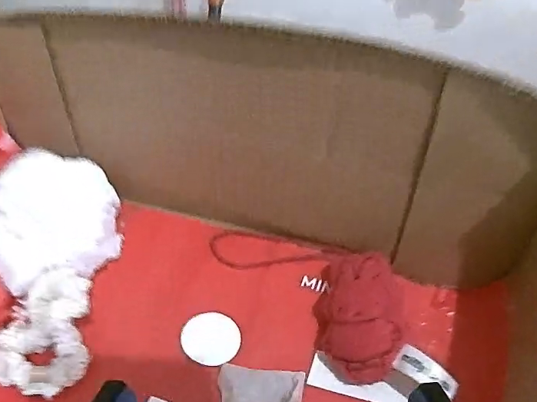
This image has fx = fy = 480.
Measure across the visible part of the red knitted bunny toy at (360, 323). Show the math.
True size ≈ 7.0 cm
Edge pixels: (358, 253), (363, 385)
Apparent size = √((363 - 358)² + (385 - 253)²) = 132 px
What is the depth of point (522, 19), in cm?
82.6
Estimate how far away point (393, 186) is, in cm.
23.0
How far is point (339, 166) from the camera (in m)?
0.23
